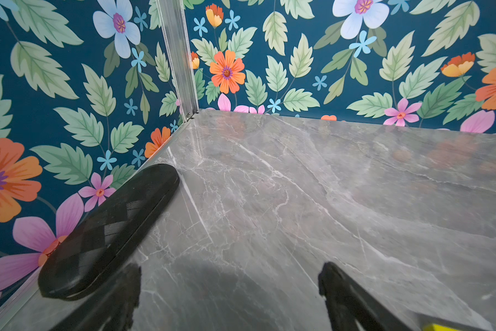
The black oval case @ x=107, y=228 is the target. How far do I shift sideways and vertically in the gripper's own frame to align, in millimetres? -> left 124 mm, then down 44 mm
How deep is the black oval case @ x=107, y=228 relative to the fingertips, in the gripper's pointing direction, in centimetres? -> about 7.3 cm
